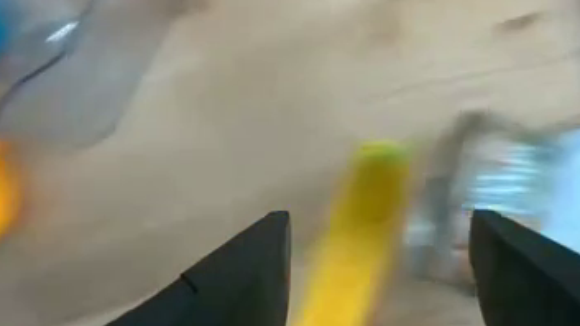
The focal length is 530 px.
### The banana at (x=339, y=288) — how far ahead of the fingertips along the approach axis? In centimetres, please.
13.0

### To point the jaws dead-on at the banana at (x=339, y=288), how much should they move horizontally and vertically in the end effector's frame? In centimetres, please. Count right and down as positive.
(-0.8, 10.9)

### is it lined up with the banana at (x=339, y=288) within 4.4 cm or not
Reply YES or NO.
NO

